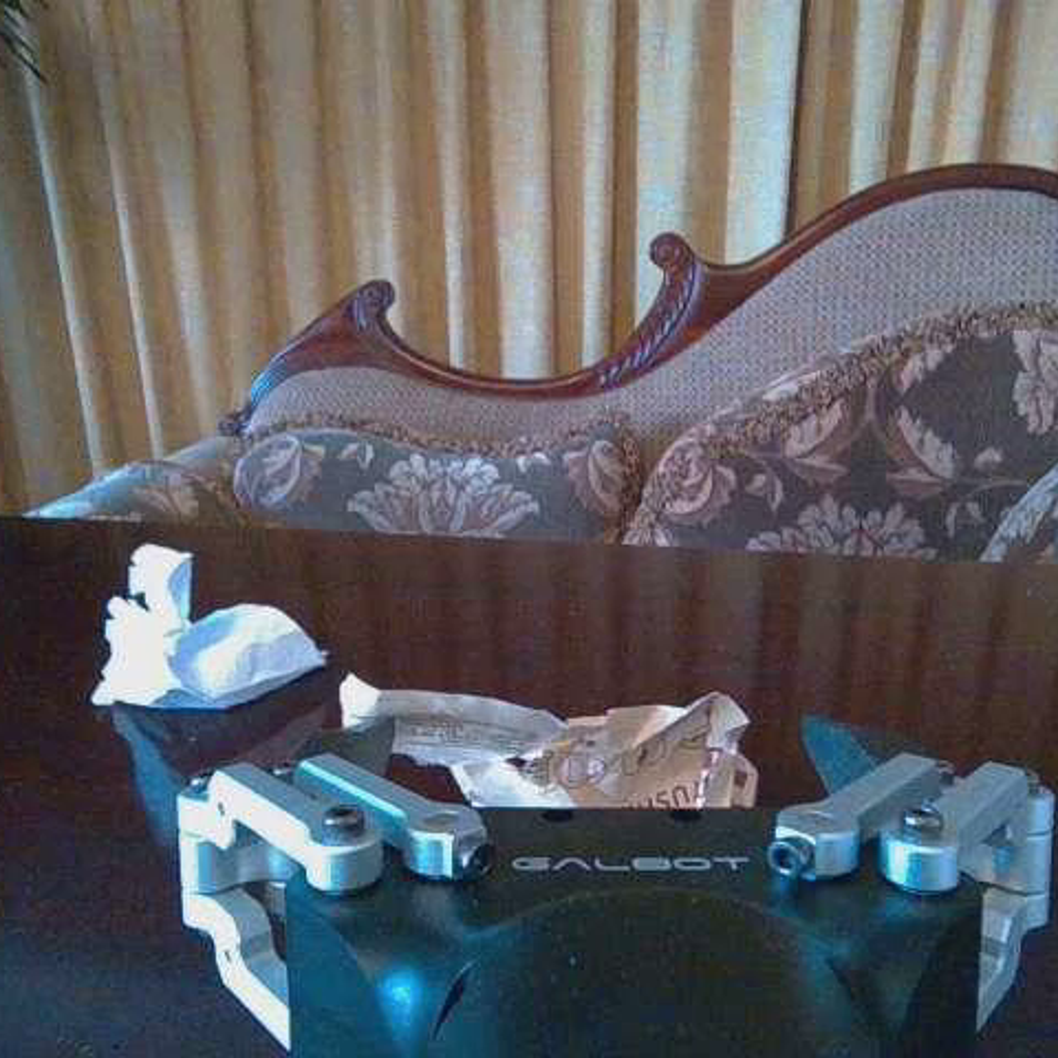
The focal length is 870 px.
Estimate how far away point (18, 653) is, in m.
0.368
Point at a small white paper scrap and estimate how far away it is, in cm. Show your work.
Pixel: (168, 662)
Edges: (107, 621), (324, 660)
Size in pixels = √((324 - 107)² + (660 - 621)²) = 220 px
True size ≈ 7.8 cm
Distance from the camera = focal length · true size / size in pixels = 870 · 7.8 / 220 = 30.8 cm
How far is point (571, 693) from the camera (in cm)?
32.6
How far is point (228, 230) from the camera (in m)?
2.191
